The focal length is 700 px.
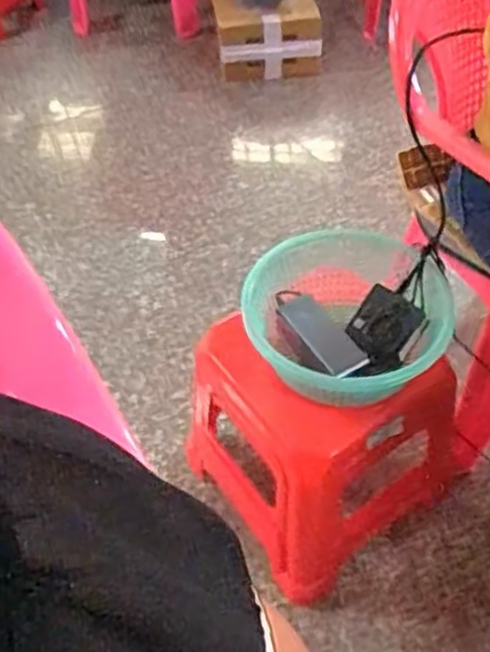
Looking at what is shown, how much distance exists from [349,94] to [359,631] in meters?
1.442

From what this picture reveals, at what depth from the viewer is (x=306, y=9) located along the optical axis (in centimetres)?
194.1

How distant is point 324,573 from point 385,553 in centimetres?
10.7

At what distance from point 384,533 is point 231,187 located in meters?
0.877

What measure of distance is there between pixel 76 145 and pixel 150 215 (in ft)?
1.307

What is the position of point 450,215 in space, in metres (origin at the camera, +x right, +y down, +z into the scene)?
(0.283, -0.153, 0.932)

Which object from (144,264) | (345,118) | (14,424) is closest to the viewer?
(14,424)

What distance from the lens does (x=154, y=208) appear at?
4.937ft

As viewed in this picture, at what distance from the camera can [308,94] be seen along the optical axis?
1918mm

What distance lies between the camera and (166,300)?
53.45 inches

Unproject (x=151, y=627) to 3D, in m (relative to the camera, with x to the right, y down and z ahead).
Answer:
(-0.037, 0.121, 0.291)

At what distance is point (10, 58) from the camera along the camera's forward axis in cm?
192.8

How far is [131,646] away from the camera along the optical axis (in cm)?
29.0

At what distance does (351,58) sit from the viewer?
2.037 meters

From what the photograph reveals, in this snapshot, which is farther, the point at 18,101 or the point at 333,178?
the point at 18,101

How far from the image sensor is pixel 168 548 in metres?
0.276

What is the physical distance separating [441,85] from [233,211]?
66.3 cm

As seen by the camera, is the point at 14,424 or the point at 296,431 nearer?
the point at 14,424

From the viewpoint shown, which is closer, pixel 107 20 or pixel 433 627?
pixel 433 627

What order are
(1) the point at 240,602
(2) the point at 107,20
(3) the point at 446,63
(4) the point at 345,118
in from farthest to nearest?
(2) the point at 107,20 → (4) the point at 345,118 → (3) the point at 446,63 → (1) the point at 240,602

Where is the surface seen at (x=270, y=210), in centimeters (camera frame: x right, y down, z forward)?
(5.6, -25.0, 148.8)

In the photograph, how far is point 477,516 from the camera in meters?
1.007

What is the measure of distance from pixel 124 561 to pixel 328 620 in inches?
29.13
